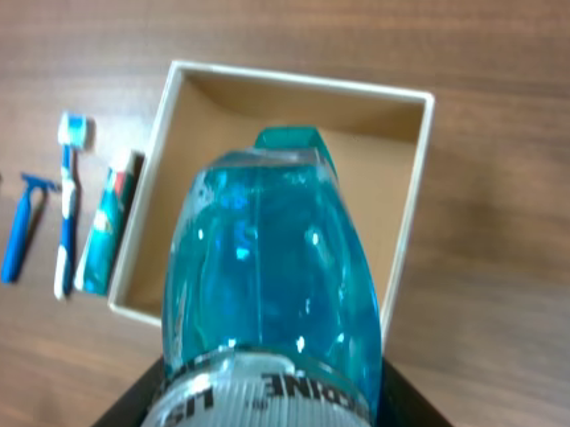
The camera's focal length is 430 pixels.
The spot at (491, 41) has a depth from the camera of 0.366 m.
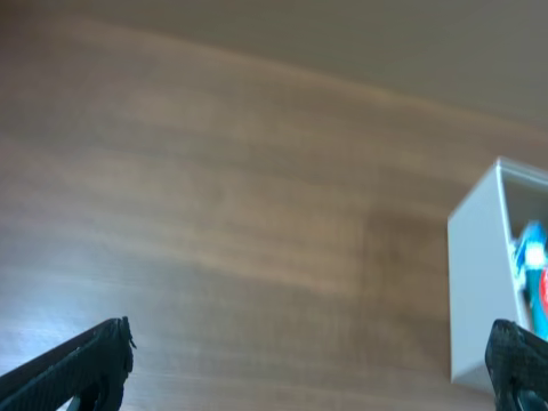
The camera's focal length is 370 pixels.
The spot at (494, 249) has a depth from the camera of 0.300 m.
